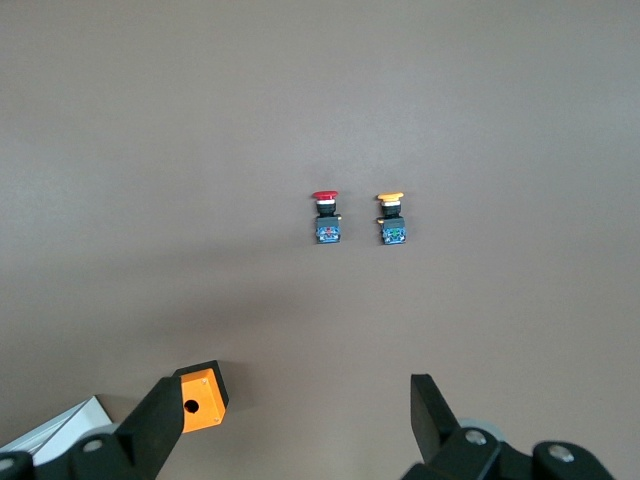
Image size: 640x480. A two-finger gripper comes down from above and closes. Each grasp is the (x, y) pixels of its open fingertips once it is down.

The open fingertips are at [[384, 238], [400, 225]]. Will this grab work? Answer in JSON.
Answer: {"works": false, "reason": "too_narrow"}

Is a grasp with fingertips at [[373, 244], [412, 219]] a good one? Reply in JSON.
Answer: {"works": true}

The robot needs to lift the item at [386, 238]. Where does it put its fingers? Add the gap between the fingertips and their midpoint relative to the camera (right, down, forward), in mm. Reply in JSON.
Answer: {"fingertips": [[370, 220], [407, 217]], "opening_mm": 58, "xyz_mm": [104, -36, 606]}

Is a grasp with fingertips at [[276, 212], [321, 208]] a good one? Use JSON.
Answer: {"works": false, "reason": "finger_hits_object"}

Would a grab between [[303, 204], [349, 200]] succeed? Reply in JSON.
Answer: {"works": true}

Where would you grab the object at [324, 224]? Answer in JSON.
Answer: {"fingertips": [[310, 217], [346, 215]]}

